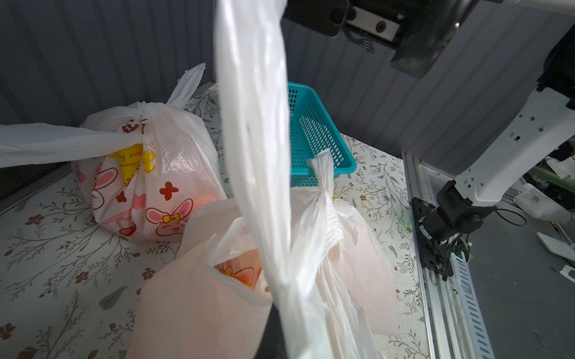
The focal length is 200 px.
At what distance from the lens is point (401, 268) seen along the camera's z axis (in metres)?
0.430

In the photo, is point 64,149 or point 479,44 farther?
point 479,44

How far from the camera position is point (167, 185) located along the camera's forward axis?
0.277 metres

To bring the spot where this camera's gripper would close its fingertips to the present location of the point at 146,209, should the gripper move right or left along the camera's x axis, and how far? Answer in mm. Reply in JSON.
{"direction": "left", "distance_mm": 195}

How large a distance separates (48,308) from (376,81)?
805 millimetres

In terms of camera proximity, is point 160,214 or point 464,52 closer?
point 160,214

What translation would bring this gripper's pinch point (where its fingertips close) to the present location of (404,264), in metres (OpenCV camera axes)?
(0.256, 0.124, 0.343)

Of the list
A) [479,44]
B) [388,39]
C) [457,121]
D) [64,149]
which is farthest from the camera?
[457,121]

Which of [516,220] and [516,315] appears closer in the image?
[516,315]

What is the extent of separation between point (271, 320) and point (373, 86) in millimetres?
695

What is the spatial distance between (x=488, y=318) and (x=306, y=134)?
0.566 metres

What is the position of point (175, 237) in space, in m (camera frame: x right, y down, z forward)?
(-0.183, 0.089, 0.328)

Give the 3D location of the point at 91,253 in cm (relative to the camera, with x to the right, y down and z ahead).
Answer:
(-29.4, 10.4, 30.1)

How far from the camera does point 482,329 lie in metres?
0.390

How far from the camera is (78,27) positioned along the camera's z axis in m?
0.338

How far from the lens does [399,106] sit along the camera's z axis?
636 millimetres

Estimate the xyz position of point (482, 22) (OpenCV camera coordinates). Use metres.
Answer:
(0.457, -0.343, 0.470)

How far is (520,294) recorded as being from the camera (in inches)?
18.30

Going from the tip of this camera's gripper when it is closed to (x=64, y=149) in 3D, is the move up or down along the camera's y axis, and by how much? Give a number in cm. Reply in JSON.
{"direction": "up", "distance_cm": 7.7}

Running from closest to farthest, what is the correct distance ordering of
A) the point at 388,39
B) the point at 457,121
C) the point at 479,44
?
1. the point at 388,39
2. the point at 479,44
3. the point at 457,121

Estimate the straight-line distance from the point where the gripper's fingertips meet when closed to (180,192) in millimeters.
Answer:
248

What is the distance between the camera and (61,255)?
291mm

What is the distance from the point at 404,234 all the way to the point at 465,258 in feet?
0.532

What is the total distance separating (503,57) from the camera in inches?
19.43

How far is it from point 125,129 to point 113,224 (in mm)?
132

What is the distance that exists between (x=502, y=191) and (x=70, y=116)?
80.5 cm

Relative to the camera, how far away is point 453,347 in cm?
35.6
